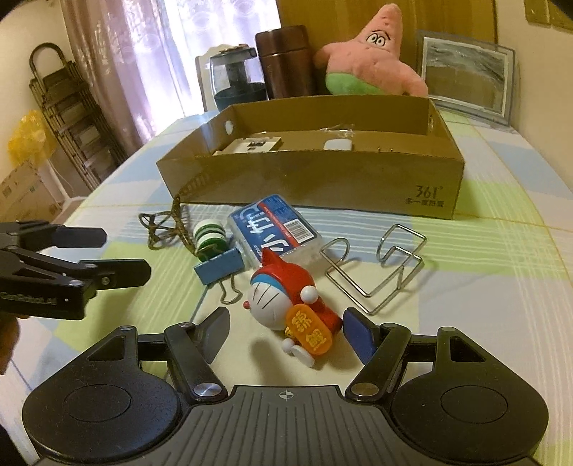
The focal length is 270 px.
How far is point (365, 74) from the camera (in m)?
0.393
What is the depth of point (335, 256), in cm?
22.4
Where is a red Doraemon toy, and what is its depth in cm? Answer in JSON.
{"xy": [287, 290], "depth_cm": 13.5}
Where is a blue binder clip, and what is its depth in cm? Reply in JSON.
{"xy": [220, 267], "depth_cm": 22.3}
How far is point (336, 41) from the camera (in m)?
0.454
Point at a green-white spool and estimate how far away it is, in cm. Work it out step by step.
Pixel: (210, 232)
Endpoints: (194, 244), (225, 234)
Span in the image = √((225 - 194)² + (244 - 234)²) = 33 px
Physical span ≈ 3.0 cm
Distance from the camera = focal length · physical span / span in the image = 270 · 3.0 / 33 = 24.5 cm
